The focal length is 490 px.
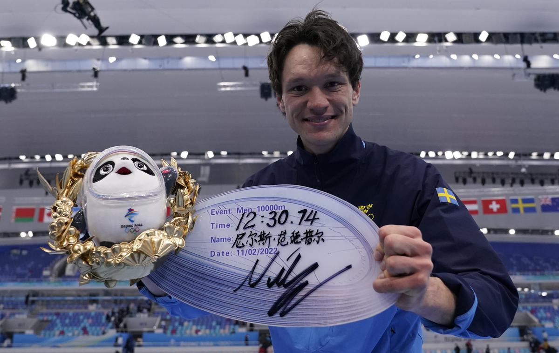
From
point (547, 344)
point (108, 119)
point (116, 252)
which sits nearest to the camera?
point (116, 252)

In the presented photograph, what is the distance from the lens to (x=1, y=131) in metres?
14.1

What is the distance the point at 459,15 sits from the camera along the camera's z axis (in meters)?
8.88

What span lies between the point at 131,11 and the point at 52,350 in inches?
303

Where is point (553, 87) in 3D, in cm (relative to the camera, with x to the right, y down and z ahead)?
(599, -194, 1075)

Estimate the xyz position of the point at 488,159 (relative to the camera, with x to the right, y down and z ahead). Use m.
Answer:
(6.76, -0.56, 15.88)

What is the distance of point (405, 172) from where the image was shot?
41.4 inches

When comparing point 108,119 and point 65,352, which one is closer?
point 65,352

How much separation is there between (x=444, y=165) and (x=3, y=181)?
15.0m

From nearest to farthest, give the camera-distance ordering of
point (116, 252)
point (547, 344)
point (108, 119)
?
1. point (116, 252)
2. point (547, 344)
3. point (108, 119)

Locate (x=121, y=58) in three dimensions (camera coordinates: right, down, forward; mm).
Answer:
(-3555, -2652, 11094)

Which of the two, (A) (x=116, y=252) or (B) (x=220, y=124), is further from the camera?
(B) (x=220, y=124)

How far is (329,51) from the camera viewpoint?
3.35 feet

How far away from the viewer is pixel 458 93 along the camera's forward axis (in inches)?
485

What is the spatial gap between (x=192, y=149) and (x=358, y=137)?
1457cm

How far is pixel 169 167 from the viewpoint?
39.7 inches

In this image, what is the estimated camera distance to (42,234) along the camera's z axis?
16266 millimetres

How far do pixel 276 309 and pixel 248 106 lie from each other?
1211cm

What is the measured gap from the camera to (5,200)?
16.3 m

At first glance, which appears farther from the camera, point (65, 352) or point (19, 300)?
point (19, 300)

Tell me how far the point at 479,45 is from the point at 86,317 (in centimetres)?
1219

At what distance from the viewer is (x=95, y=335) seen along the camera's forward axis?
40.8ft

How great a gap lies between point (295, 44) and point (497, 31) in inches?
381
